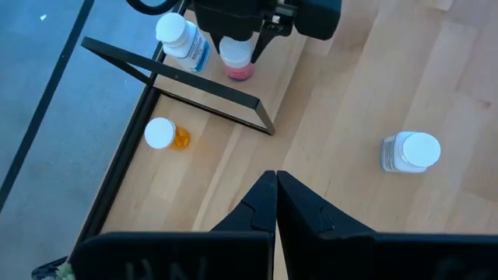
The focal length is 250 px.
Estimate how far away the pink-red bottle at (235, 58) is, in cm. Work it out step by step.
Real size ≈ 3.4 cm
Opposite edges: (222, 60), (250, 57)
Size in the image = √((250 − 222)² + (60 − 57)²) = 28 px
Distance = focal length × real size / size in the image = 250 × 3.4 / 28 = 30.4 cm
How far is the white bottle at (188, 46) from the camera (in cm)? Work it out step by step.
Real size ≈ 8.4 cm
Opposite edges: (159, 21), (206, 61)
Size in the image = √((206 − 159)² + (61 − 21)²) = 62 px
Distance = focal length × real size / size in the image = 250 × 8.4 / 62 = 33.9 cm
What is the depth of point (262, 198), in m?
0.08
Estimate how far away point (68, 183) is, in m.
1.31
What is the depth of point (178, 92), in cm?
38.7
